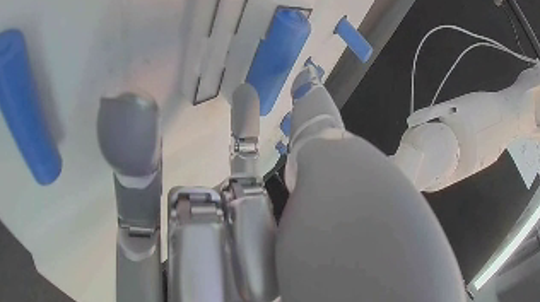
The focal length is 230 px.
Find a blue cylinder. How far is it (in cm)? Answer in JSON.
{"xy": [289, 29], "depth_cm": 11.6}
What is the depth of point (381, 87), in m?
0.723
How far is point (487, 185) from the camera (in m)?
0.822
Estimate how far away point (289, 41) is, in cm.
12.0
